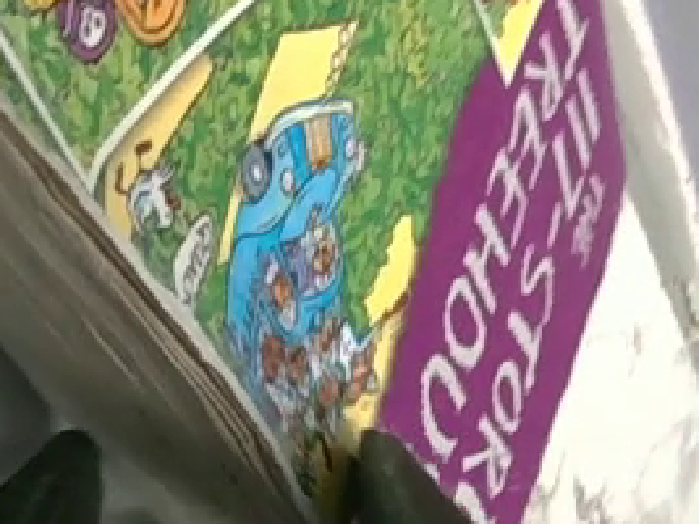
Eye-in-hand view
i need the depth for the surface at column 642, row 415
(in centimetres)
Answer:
37.4
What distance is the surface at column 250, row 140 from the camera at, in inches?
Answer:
5.1
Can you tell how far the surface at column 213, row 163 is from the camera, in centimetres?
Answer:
12.6
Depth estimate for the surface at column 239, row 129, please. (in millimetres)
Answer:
129
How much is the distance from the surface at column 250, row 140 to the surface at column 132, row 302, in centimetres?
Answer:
2.4
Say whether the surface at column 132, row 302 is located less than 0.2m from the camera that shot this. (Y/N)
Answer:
Y
